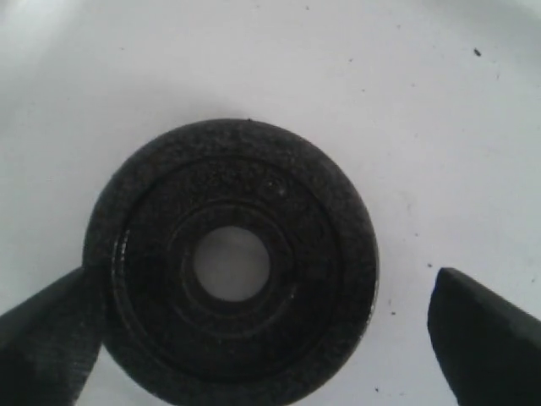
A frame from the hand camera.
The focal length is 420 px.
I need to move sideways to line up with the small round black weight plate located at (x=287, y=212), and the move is 0.7 cm right.
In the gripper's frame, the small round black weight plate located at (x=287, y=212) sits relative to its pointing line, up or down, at 1.7 cm up.
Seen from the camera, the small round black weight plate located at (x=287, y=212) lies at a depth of 13.3 cm.
